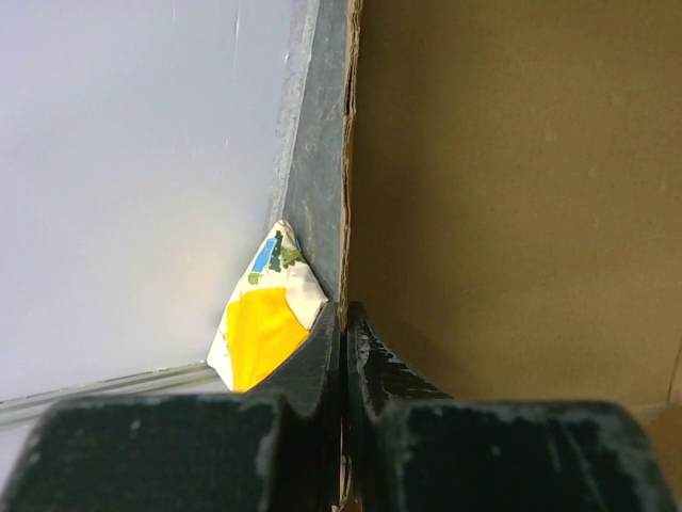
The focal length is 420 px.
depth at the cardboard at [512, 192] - 18.5 centimeters
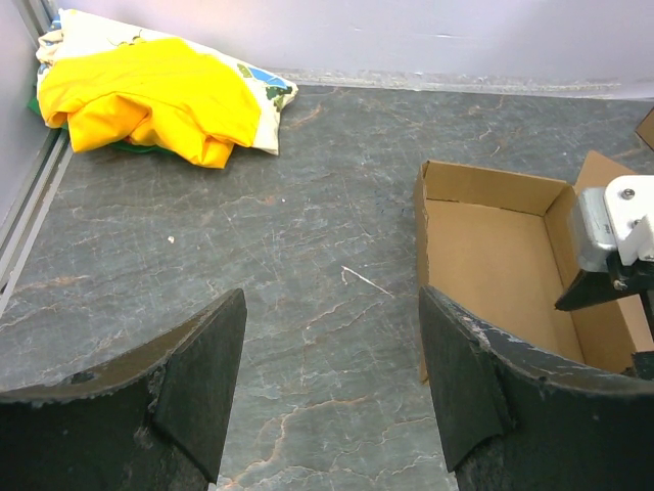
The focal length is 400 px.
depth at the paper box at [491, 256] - 49.1 centimeters
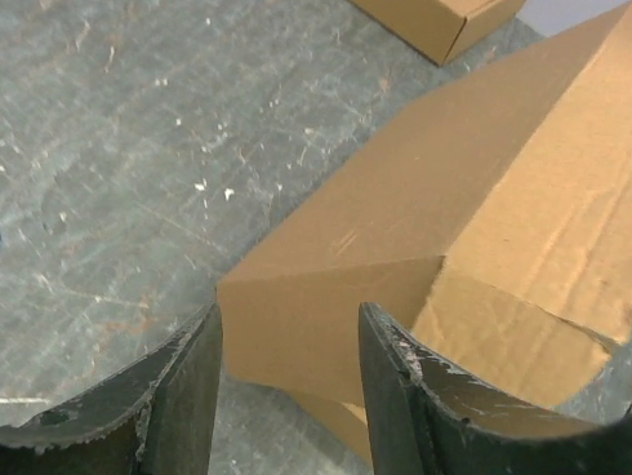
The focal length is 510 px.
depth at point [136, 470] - 6.6 centimeters
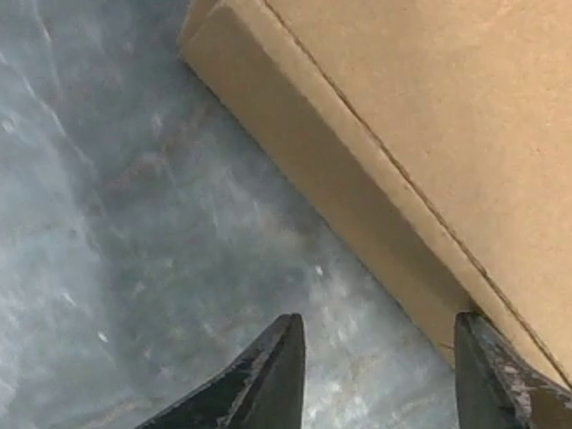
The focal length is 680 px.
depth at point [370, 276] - 19.3 centimeters
